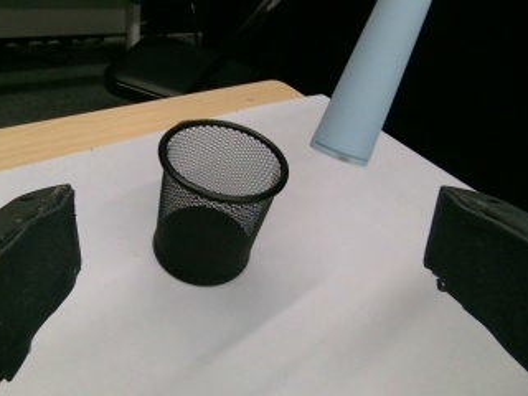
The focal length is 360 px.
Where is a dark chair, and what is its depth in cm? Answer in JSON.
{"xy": [160, 70], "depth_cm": 104.1}
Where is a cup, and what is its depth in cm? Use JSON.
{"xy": [218, 202], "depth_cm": 21.6}
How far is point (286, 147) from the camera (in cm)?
45.2
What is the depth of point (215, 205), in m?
0.224
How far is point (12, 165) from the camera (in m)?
0.366
